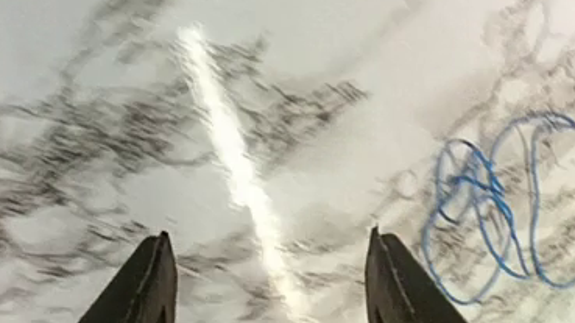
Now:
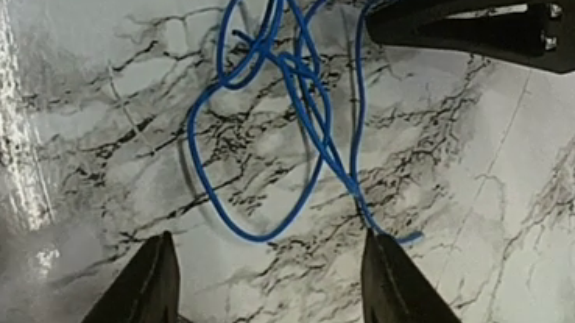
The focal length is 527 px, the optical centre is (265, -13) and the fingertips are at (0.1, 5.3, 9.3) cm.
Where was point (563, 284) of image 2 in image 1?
out of view
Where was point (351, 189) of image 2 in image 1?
[530, 256]
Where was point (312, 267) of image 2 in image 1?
[505, 312]
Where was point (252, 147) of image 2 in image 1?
[462, 243]
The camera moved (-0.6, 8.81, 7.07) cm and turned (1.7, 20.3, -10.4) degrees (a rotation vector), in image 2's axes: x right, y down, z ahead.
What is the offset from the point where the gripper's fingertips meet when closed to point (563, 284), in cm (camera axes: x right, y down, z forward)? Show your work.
In image 1: out of view, so can't triangulate
Depth ≈ 21.9 cm
Right of the camera ≈ 15.9 cm
Down from the camera ≈ 15.8 cm
From the fingertips = (right, down, depth) - fingertips = (15.9, 15.8, 21.9) - (0.1, 5.3, 9.3) = (15.8, 10.5, 12.6) cm
Between the fingers? no
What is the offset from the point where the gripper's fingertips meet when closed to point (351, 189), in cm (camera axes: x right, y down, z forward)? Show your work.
In image 1: (530, 256)
Lens distortion: too large to triangulate
Depth ≈ 17.6 cm
Right of the camera ≈ 3.0 cm
Down from the camera ≈ 7.2 cm
From the fingertips = (right, down, depth) - fingertips = (3.0, 7.2, 17.6) - (0.1, 5.3, 9.3) = (2.9, 1.9, 8.3) cm
Between the fingers? no
